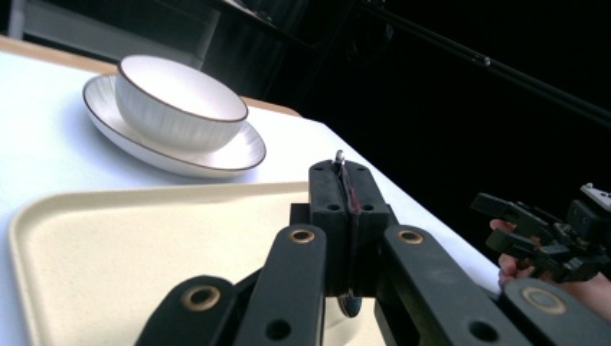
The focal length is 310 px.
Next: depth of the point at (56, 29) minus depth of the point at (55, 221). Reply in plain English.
About 1.140 m further away.
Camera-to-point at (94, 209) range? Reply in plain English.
About 0.208 m from the camera.
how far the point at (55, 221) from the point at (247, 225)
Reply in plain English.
It's about 0.136 m.
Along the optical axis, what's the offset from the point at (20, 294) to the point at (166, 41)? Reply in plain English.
The point at (166, 41) sits 1.503 m further back.
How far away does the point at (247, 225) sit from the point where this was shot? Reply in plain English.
0.278 m, roughly.
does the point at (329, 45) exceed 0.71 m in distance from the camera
Yep.
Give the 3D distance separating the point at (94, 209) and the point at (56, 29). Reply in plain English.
Looks like 1.584 m.
